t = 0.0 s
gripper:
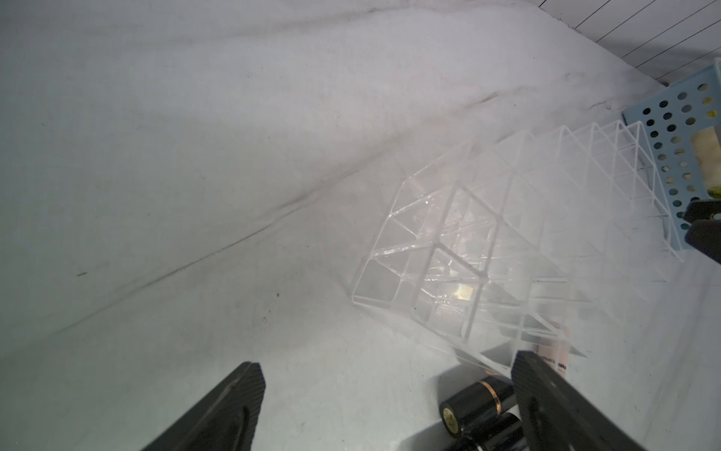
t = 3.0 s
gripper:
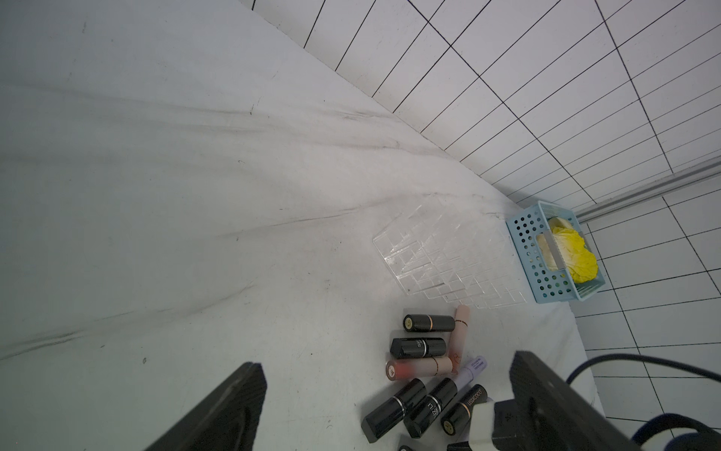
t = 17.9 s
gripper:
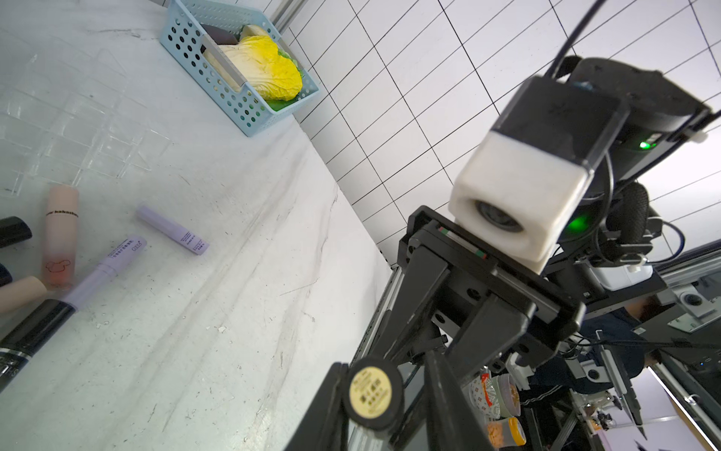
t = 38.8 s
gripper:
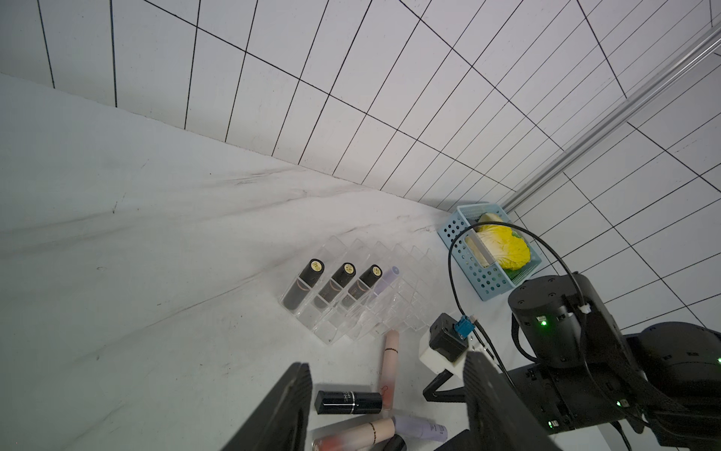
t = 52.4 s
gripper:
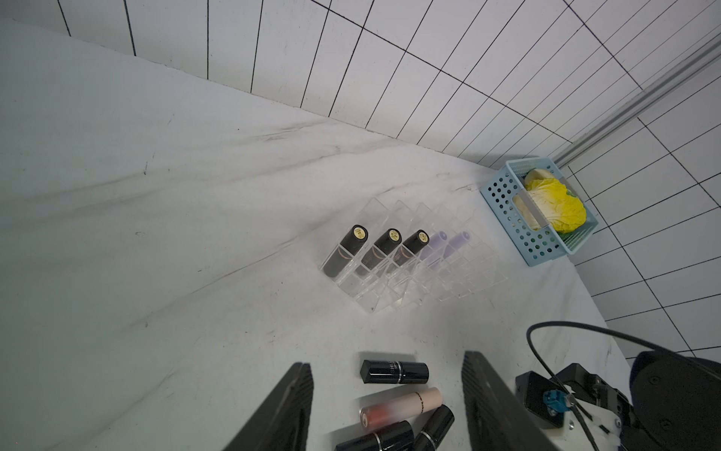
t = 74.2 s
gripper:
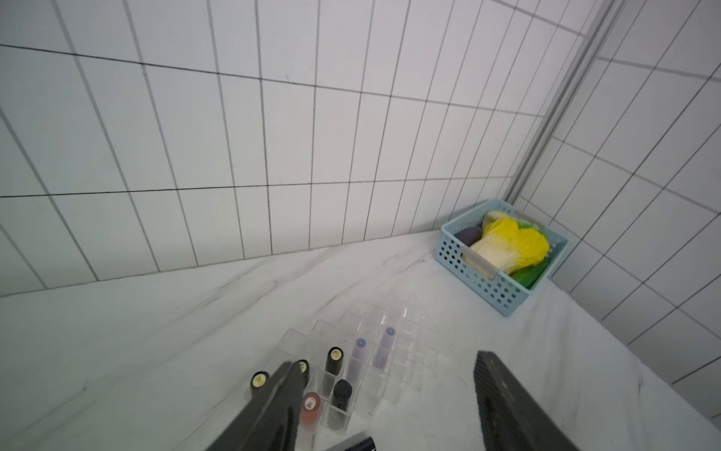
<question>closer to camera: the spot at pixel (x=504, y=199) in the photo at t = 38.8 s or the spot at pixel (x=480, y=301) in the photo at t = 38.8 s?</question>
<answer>the spot at pixel (x=480, y=301) in the photo at t = 38.8 s</answer>
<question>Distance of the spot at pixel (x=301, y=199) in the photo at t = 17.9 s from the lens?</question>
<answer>54.5 cm</answer>
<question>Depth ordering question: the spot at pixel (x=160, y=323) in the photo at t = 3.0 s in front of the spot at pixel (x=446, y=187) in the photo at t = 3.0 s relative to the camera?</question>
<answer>yep</answer>
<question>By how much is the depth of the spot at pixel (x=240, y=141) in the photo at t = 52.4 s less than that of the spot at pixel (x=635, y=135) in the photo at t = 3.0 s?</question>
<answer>21.2 cm</answer>
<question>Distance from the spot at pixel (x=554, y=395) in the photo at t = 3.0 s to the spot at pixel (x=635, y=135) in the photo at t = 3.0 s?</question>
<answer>73.1 cm</answer>
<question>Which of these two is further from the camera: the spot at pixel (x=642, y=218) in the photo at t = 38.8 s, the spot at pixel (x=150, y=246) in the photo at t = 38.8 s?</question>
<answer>the spot at pixel (x=642, y=218) in the photo at t = 38.8 s</answer>
